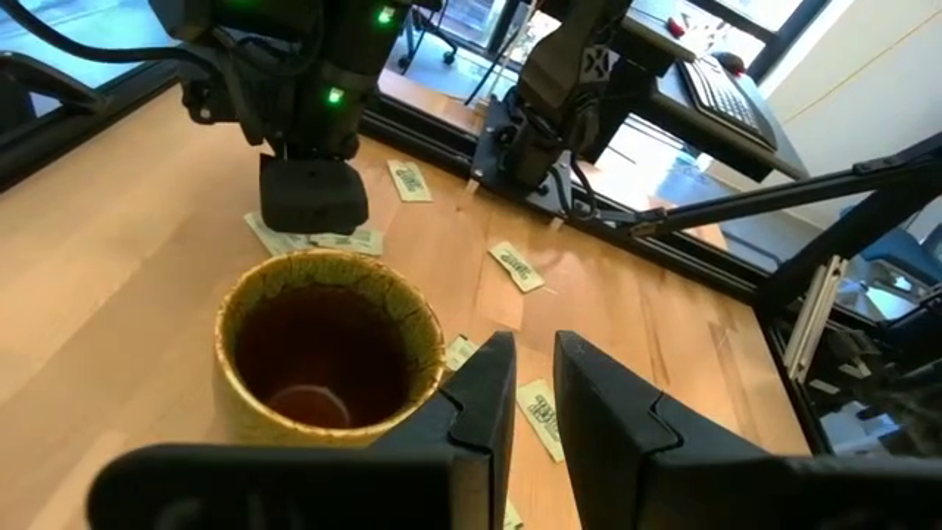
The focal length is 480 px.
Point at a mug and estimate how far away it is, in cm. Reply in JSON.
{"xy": [328, 370], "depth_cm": 29.4}
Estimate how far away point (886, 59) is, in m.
2.270
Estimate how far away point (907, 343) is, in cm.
64.5
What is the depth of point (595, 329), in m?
0.467
